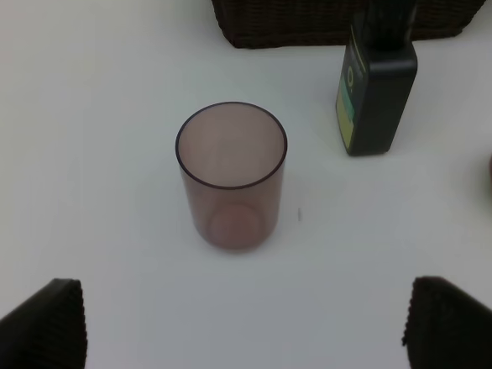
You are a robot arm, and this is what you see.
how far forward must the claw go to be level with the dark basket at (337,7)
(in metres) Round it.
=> Approx. 0.40 m.
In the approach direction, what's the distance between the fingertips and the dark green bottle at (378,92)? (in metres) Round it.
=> It's 0.26 m.
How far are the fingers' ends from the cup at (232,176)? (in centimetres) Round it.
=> Distance is 25 cm.
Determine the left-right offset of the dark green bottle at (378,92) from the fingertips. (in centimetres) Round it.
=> Approximately 10 cm right.
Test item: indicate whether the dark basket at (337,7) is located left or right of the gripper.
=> That's right.
